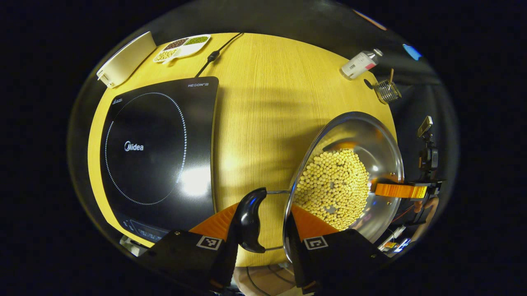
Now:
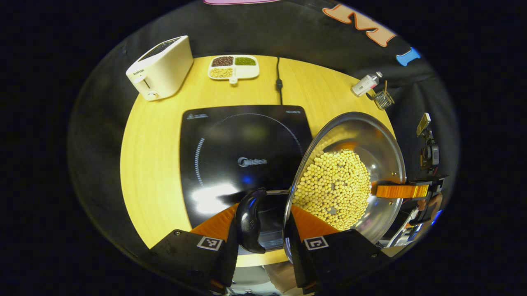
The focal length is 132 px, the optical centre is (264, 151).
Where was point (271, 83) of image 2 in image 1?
[206, 57]
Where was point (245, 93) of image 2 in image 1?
[175, 70]
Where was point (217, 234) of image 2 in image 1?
on the gripper
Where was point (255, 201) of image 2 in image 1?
on the gripper
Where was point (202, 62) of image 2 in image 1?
[161, 47]
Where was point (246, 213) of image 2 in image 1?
on the gripper
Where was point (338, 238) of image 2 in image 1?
on the gripper
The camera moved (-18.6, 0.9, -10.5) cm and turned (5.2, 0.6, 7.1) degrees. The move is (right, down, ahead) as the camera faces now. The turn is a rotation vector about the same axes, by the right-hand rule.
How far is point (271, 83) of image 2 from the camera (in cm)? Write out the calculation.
Match in image 1: (206, 57)
Lens distortion: too large to triangulate
Depth: about 35.1 cm
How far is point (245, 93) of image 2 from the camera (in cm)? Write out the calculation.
Match in image 1: (175, 70)
Lens distortion: too large to triangulate
Depth: about 32.3 cm
